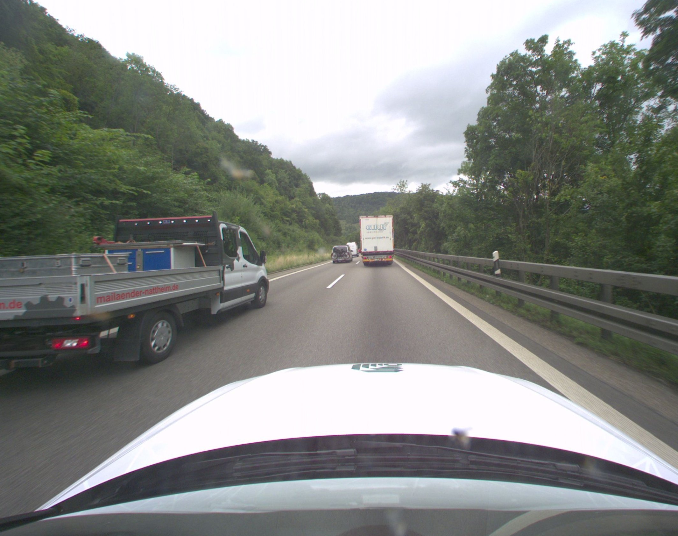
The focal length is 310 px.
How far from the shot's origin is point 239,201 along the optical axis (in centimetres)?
3389

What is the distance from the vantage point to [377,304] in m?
8.19

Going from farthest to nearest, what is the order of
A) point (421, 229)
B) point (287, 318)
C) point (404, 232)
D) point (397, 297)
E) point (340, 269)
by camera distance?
point (404, 232) → point (421, 229) → point (340, 269) → point (397, 297) → point (287, 318)

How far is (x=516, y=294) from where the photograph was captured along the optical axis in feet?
20.1

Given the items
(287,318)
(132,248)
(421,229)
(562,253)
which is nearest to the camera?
(132,248)

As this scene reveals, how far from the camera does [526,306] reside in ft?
21.8

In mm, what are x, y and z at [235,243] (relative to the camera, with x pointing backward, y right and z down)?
(-7257, -2289, -554)

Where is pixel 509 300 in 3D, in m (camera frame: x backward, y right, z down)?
(-7.34, 4.27, 0.80)

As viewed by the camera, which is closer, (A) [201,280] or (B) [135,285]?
(B) [135,285]

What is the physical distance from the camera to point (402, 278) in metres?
14.7

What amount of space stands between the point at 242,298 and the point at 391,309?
346cm

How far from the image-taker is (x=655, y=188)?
34.8 ft

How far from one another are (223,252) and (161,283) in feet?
5.76

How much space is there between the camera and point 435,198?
41646mm

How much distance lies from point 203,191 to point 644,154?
20.7 meters

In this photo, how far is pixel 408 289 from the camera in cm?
1075

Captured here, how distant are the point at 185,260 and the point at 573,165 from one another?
19.5 meters

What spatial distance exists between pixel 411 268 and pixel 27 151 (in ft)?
61.7

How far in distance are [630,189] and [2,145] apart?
714 inches

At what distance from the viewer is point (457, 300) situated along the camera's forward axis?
8.42 metres

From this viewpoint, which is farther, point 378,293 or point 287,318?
point 378,293

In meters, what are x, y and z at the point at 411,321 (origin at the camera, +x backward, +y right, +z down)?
(-6.13, 1.47, 1.04)
